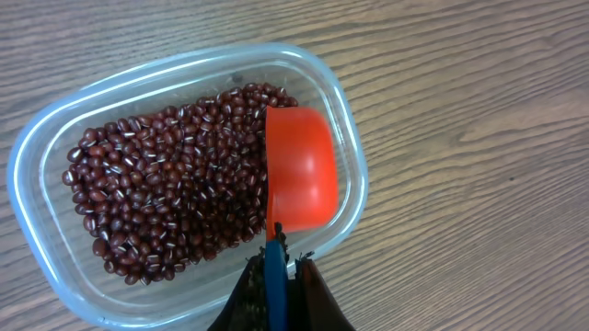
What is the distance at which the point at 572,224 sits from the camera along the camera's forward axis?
1.070 feet

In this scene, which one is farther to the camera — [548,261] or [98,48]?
[548,261]

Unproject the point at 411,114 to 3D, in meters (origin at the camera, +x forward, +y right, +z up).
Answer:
(0.261, 0.105, 0.044)

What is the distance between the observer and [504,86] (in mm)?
291

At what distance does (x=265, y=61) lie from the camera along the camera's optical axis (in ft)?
0.495

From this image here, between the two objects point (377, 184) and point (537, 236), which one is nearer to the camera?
point (377, 184)

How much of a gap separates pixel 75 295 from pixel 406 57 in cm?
27.6

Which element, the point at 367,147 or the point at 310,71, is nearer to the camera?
the point at 310,71

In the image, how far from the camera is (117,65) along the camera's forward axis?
193mm

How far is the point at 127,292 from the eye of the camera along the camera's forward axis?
0.149 m

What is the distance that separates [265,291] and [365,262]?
204 mm

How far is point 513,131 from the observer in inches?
11.68

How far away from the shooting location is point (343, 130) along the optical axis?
0.165 meters

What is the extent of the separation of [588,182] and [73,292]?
47.2 centimetres

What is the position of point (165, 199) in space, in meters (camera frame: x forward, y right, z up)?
(0.166, -0.071, -0.019)

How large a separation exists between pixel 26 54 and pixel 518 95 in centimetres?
40.6

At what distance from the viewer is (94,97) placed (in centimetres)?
12.5

